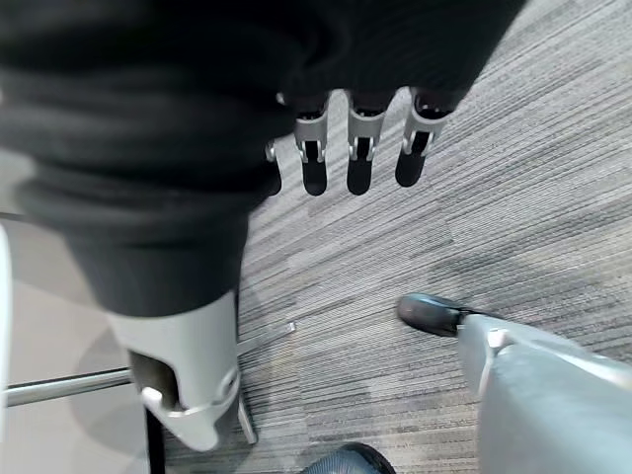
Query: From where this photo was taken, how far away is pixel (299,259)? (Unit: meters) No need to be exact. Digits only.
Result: 0.77
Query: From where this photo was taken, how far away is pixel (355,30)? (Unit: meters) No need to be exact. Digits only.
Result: 0.05
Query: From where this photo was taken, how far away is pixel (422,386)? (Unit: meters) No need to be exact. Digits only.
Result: 0.58
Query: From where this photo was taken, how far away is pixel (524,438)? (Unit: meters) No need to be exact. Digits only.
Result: 0.20
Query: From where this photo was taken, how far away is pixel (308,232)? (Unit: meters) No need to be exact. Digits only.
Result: 0.76
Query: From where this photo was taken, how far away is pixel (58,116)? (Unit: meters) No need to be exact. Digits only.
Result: 0.05
